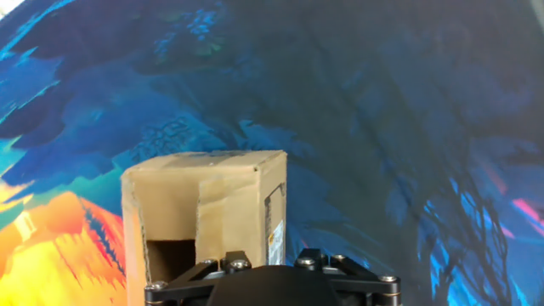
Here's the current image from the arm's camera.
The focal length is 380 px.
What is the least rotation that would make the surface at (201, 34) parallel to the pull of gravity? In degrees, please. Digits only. 90
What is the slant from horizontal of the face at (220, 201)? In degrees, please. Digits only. 14
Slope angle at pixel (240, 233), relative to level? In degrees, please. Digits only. 42
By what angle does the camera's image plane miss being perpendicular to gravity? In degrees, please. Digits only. 9
